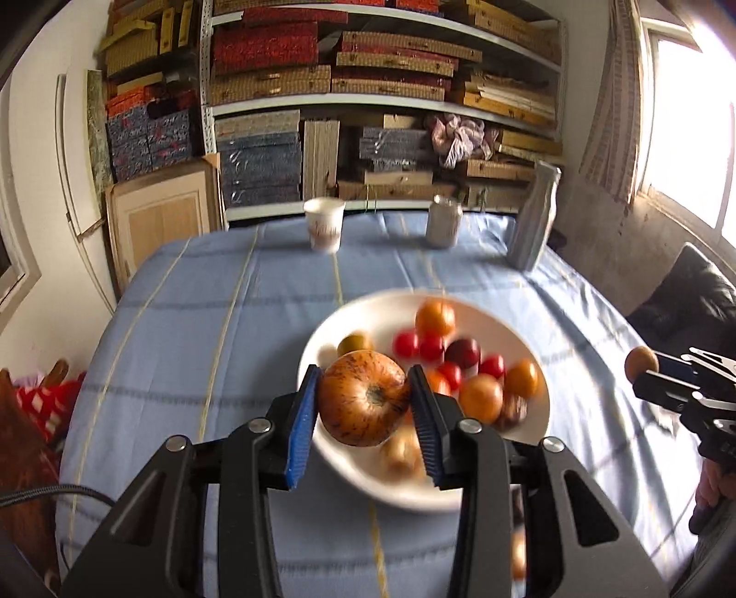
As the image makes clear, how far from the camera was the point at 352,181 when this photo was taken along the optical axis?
1.295 m

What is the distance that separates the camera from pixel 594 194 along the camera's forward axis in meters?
1.091

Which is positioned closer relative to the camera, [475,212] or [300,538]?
[300,538]

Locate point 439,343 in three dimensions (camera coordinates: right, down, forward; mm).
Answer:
(82, 44, 296)

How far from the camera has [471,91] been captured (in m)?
1.000

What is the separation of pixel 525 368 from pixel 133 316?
20.74 inches

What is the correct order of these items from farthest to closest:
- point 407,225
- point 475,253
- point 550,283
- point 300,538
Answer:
point 407,225 > point 475,253 > point 550,283 > point 300,538

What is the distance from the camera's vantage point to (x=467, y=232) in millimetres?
601

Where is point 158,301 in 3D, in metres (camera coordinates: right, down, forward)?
(-0.328, -0.002, 0.367)

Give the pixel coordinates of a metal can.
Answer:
[444,226]

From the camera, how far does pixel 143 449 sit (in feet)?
0.630

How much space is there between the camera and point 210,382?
0.900 feet

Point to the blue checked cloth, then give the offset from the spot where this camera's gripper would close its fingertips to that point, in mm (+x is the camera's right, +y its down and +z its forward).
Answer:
(207, 322), offset (-215, -8, 217)

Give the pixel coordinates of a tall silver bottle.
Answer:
(536,215)

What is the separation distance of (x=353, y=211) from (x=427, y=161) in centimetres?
45.8

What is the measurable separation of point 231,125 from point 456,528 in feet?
4.736

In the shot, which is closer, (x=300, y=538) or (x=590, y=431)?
(x=300, y=538)

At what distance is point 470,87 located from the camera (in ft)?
3.258

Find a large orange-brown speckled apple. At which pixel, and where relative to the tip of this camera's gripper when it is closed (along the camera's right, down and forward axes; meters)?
[363,405], offset (0.000, 0.002, -0.033)

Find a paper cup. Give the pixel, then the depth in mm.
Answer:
[324,224], 463 mm

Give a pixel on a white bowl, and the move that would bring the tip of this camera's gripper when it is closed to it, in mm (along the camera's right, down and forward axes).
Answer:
[514, 335], offset (181, 4, 172)

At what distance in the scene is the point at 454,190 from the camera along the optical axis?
1.366m

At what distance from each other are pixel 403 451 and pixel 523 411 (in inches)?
5.10
